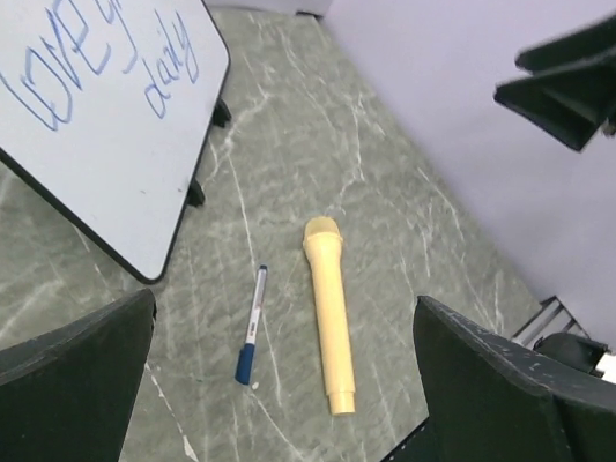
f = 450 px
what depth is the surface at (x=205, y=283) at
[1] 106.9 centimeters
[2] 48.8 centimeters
2
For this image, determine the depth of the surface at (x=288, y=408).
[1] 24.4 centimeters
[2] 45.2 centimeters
2
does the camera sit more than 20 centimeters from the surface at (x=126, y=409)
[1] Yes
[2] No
2
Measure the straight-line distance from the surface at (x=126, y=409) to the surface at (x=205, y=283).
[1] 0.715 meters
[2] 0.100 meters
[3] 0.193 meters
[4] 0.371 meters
4
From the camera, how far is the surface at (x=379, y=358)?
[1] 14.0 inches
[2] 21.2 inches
2
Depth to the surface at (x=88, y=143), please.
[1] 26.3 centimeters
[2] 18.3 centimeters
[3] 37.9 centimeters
3
